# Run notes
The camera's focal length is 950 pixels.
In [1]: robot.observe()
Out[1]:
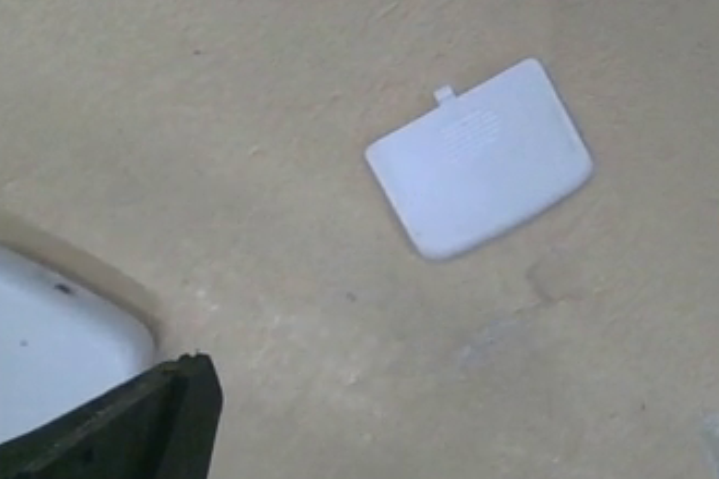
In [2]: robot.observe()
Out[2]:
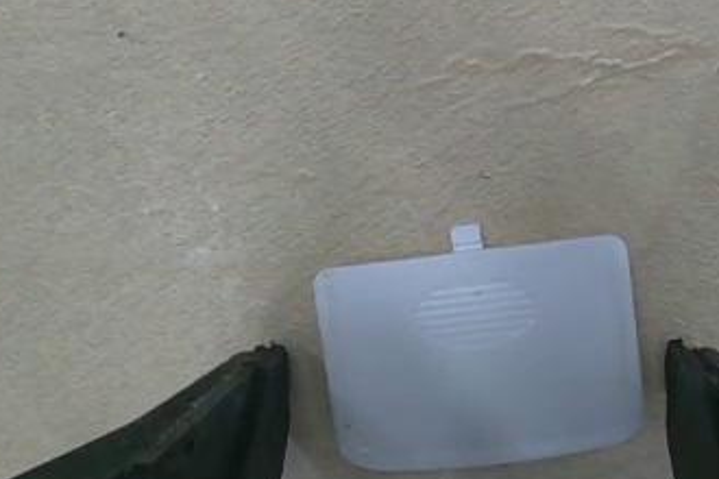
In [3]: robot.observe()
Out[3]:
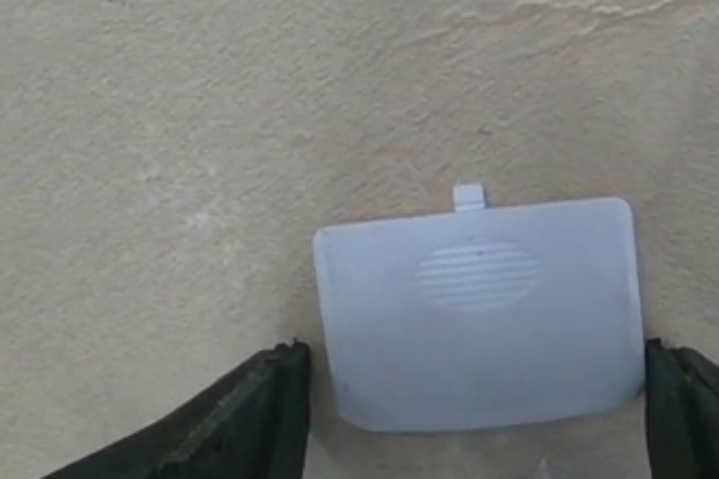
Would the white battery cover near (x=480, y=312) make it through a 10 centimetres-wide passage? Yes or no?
yes

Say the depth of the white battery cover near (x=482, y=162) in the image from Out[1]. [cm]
approximately 23.5 centimetres

